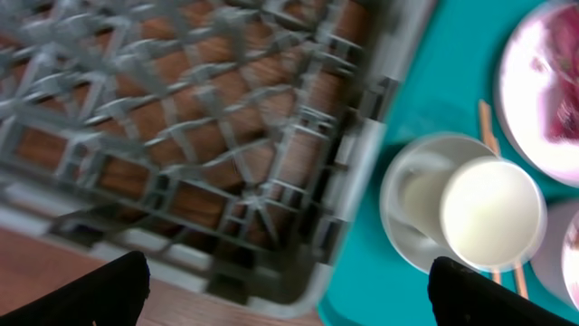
(1) After going 7.3 centimetres forward, am I still short of the cup at (494, 213)?
1) Yes
2) No
Solution: 1
(2) How far left or right should I steer the arm to line up with the cup at (494, 213)?
1) left by 14 centimetres
2) right by 14 centimetres
Solution: 2
